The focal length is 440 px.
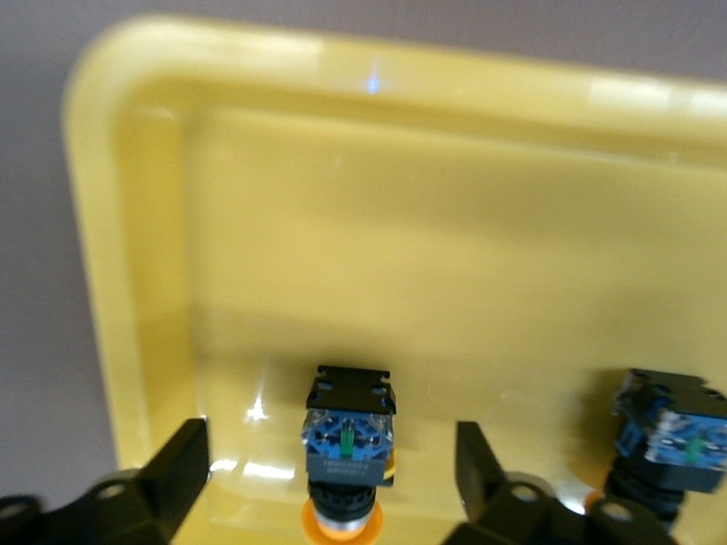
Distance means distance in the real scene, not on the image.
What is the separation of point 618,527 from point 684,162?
0.428ft

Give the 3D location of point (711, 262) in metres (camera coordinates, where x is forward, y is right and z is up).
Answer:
(0.174, 0.138, 0.005)

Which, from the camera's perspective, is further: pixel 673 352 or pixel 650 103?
pixel 673 352

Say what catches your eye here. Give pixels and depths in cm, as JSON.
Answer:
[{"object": "yellow-capped button", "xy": [350, 443], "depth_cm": 17.6}, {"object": "tray floor", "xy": [398, 227], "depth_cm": 17.3}]

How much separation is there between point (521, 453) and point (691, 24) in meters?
0.188

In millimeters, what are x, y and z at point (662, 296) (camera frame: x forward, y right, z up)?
(181, 123, -9)

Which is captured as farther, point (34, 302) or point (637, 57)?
point (34, 302)

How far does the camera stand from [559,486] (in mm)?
224

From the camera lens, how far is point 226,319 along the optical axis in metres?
0.193

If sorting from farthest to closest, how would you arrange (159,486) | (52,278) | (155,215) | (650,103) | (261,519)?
(261,519) → (52,278) → (155,215) → (650,103) → (159,486)

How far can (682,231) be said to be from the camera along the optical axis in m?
0.169

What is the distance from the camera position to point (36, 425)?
0.223 m

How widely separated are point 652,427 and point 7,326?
28.4 centimetres

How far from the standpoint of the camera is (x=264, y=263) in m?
0.182

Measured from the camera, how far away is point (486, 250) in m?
0.176

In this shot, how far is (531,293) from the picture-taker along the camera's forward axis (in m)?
0.182

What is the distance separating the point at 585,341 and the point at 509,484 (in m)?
0.102

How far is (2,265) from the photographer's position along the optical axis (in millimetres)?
188
